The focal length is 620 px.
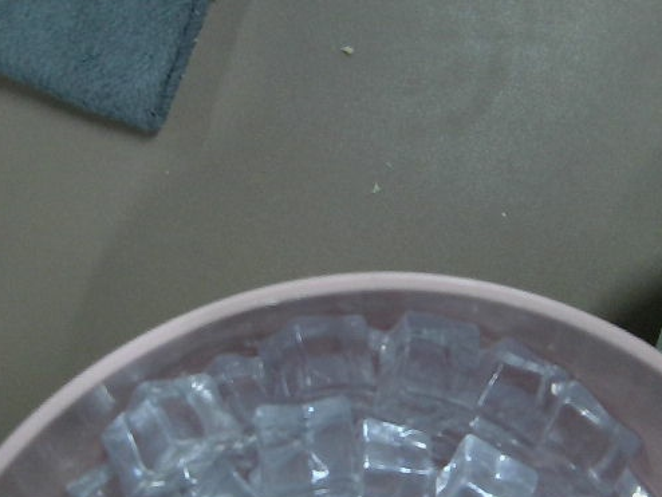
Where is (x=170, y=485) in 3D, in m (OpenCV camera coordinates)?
(-0.040, 0.060, 0.155)

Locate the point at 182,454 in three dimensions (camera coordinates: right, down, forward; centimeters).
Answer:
(-3.7, 5.2, 15.6)

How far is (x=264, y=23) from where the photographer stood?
221 millimetres

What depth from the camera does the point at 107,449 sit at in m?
0.155

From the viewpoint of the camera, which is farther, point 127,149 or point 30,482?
point 127,149

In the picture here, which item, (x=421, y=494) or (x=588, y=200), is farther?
(x=588, y=200)

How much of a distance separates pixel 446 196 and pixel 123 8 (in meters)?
0.128

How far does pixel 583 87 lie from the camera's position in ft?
0.734

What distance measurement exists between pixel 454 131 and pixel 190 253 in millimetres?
103

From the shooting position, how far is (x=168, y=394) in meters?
0.159

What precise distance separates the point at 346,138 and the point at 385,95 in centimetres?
2.1

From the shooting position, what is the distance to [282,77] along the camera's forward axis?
0.724ft

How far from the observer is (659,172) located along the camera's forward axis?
0.224 metres

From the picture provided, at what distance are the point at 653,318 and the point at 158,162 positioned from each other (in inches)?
7.28

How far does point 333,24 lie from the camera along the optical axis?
8.73 inches

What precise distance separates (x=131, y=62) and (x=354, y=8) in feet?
0.262

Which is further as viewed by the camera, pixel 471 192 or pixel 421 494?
pixel 471 192

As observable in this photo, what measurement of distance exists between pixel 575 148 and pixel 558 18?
0.047 m

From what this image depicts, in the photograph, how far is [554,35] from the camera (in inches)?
8.81

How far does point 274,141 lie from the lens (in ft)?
0.722

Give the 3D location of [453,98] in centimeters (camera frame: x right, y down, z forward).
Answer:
(4.4, -5.4, 22.2)
